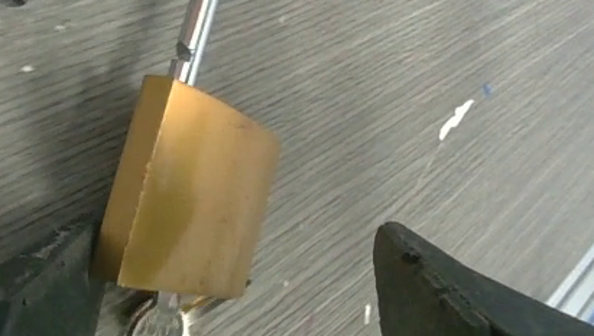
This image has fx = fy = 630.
Q: What distance is point (276, 41) from the camera at?
1: 7.2 inches 2: 3.7 inches
A: 1: 7.2 inches
Q: Please estimate how far point (577, 64) lies from point (325, 107).
1: 12.8 inches 2: 8.7 inches 3: 18.7 inches
A: 2: 8.7 inches
Q: How far does point (567, 75) sit from point (262, 332)?
1: 9.7 inches 2: 35.0 inches 3: 18.4 inches 4: 5.1 inches
A: 1: 9.7 inches
Q: Between point (103, 38) and point (188, 333), what's the distance?
1: 6.9 inches 2: 3.4 inches 3: 4.8 inches
A: 2: 3.4 inches
Q: How much further from the lens than point (325, 107) is point (577, 64)?
1: 2.9 inches 2: 6.3 inches
A: 2: 6.3 inches
Q: Work out how far point (103, 38) is from the camera's viewpoint.
1: 9.5 inches 2: 5.5 inches 3: 16.3 inches 4: 28.0 inches
A: 2: 5.5 inches
Q: Estimate depth: point (262, 332).
1: 11.4 inches 2: 8.0 inches
A: 2: 8.0 inches
Q: depth from camera for point (188, 333)
1: 1.5 inches 2: 3.2 inches 3: 14.9 inches 4: 7.0 inches
A: 4: 7.0 inches
